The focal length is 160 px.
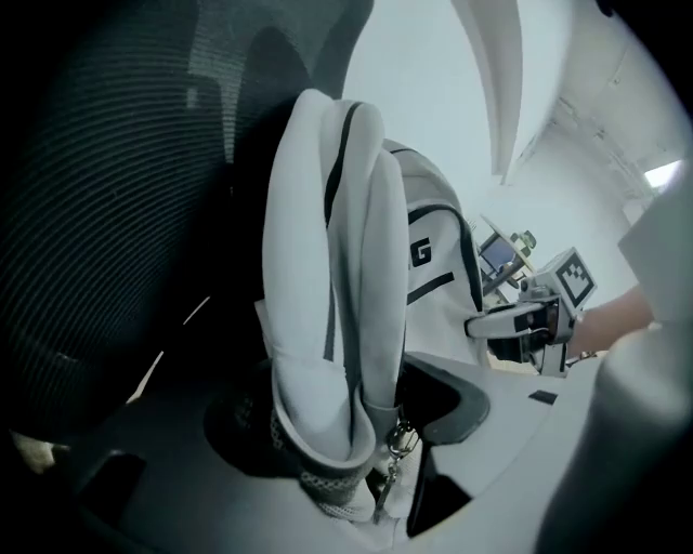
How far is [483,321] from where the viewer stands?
168mm

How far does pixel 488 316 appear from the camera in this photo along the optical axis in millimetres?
166
